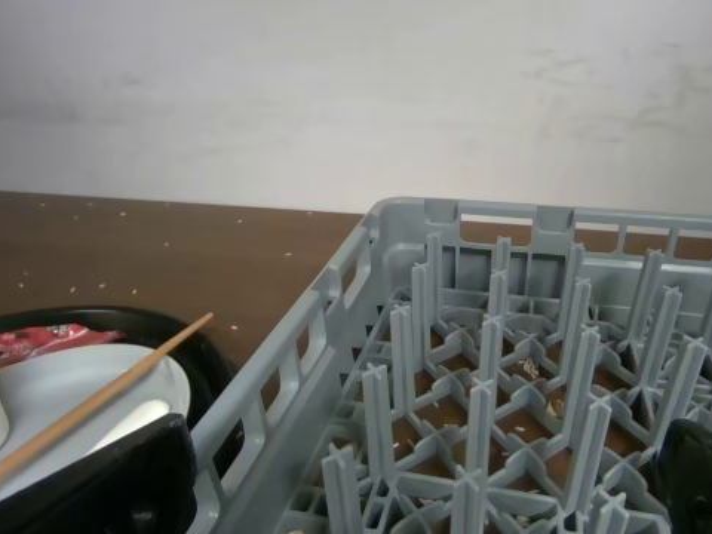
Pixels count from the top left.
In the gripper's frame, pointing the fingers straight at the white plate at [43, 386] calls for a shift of 0.282m left and 0.158m down.
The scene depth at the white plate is 0.355m.
